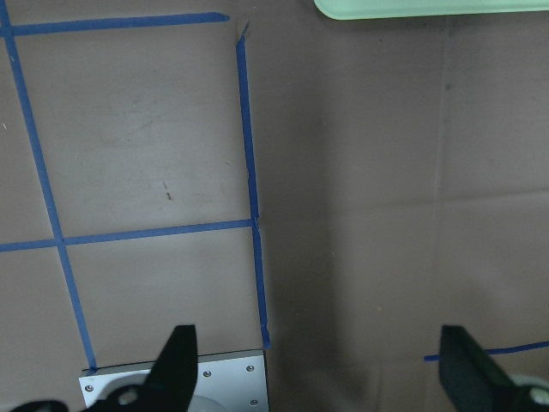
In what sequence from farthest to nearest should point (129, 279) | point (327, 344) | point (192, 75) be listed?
point (327, 344), point (129, 279), point (192, 75)

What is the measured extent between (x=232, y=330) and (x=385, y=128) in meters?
0.33

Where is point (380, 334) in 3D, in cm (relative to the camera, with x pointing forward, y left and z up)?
(57.2, -14.1, -18.3)

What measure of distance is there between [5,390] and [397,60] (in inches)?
26.13

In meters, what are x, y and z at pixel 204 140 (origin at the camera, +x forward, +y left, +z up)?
(0.467, 0.089, 0.076)

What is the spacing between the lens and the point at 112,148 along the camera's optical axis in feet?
1.51

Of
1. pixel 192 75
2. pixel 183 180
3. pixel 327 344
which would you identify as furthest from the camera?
pixel 327 344

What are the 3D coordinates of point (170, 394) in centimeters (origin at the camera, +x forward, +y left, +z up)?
(10.5, 2.9, -4.9)

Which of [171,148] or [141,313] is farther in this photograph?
[141,313]

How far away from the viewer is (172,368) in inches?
4.46

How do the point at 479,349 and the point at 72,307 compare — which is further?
the point at 72,307

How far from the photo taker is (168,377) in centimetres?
10.9

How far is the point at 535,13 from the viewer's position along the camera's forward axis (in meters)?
0.46

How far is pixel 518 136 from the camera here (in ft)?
1.66

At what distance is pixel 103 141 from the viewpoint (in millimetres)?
456

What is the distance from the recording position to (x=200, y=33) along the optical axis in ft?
1.42

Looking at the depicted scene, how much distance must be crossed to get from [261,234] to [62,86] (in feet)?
0.92

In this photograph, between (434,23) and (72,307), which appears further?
(72,307)

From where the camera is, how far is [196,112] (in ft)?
1.50

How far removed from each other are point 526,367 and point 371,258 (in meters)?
0.33

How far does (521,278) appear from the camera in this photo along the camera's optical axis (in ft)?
1.87

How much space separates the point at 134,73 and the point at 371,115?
0.27m

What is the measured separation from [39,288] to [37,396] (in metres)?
0.17
